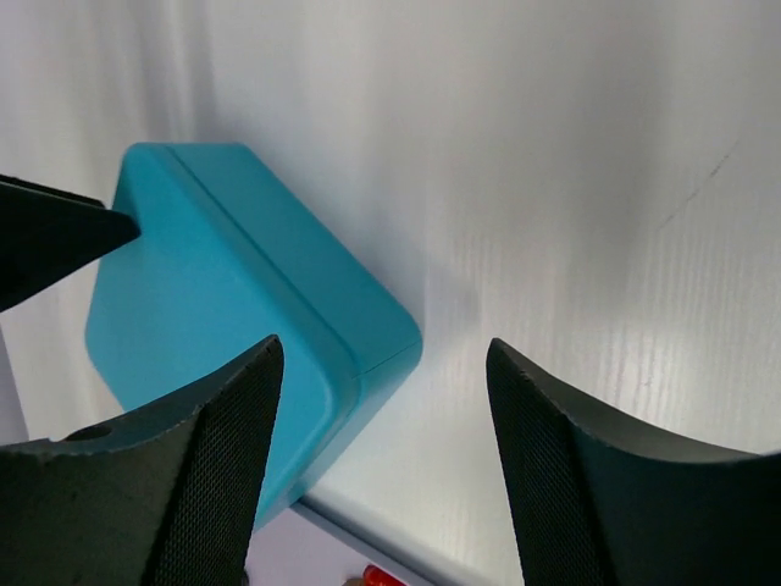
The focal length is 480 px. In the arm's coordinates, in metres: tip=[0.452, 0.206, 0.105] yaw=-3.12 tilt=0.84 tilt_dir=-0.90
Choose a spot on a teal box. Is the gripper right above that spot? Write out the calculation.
Teal box: at (232, 265)
Going straight down, the gripper lands at: (493, 295)
Gap right in the image ≈ -0.097 m
Gap up in the image ≈ 0.013 m
Image right, in the arm's axes = (cos(yaw), sin(yaw)) = (cos(-3.12), sin(-3.12)) = (-1.000, -0.022)
Image up, in the arm's axes = (-sin(yaw), cos(yaw)) = (0.022, -1.000)
Move = gap right · image right + gap up · image up = -0.097 · (-1.000, -0.022) + 0.013 · (0.022, -1.000) = (0.097, -0.011) m
Goal = tip + move = (0.452, 0.206) + (0.097, -0.011) = (0.549, 0.195) m
Distance to move = √(0.097² + (-0.011)²) = 0.098 m
Lined up (within 0.02 m)? 0.098 ≥ 0.02, so no
